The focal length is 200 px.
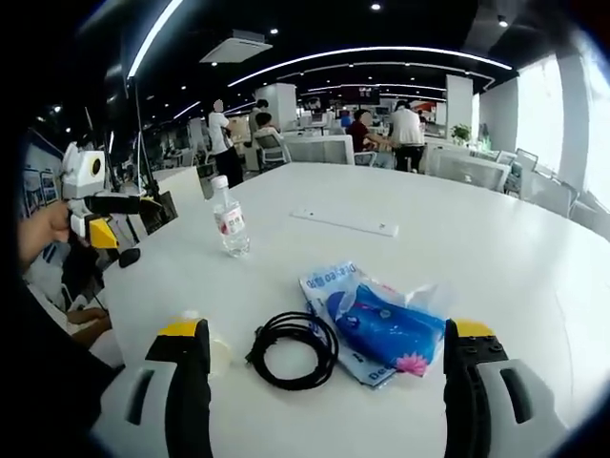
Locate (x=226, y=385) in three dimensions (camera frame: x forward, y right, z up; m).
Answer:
(0.189, -0.128, -0.211)

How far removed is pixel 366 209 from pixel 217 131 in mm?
2626

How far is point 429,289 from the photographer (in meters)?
0.202

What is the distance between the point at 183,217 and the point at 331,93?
193.04 inches

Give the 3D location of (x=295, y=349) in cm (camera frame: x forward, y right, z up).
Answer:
(24.5, -3.4, -16.6)

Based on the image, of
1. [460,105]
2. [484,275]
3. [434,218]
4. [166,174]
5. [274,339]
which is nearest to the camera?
[274,339]

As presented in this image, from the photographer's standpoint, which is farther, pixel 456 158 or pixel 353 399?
pixel 456 158

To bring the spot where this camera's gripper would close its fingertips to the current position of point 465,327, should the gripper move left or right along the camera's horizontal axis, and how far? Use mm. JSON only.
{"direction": "right", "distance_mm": 62}

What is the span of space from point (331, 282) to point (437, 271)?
220mm

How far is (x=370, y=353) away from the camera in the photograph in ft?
0.689

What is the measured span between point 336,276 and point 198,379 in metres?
0.308

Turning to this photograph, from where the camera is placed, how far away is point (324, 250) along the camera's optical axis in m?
0.443

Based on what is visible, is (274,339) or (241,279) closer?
(274,339)

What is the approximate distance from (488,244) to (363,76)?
555.1 cm

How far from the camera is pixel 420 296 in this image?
201mm

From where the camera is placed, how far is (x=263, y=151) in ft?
9.900

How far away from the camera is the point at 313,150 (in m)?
1.208

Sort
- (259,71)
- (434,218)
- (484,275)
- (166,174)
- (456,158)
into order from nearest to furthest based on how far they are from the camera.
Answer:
(484,275) < (434,218) < (456,158) < (166,174) < (259,71)

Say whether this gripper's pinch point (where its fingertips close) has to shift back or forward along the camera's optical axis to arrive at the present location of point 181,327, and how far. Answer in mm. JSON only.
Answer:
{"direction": "back", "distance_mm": 51}

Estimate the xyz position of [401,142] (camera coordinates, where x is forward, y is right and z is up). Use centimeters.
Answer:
(237.7, 110.2, 119.6)

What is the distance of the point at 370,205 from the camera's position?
62.2cm

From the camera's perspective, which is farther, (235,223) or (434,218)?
(434,218)

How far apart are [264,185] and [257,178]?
0.147 m

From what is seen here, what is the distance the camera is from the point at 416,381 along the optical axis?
0.605ft

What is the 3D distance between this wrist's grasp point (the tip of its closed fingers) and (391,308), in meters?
0.128

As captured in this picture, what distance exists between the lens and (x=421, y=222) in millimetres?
514

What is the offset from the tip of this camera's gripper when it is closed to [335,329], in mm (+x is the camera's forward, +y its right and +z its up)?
(130, 11, -83)
